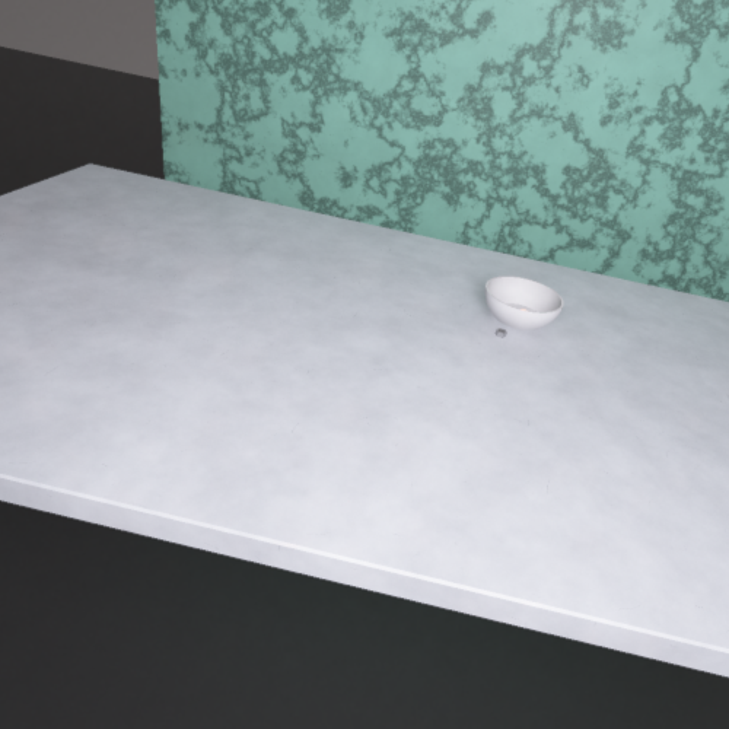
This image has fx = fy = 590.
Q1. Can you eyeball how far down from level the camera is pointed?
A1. ~33 deg

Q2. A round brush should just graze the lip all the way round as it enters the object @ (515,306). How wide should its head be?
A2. ~10.3 centimeters

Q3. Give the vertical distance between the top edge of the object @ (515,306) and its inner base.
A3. ~3.4 centimeters

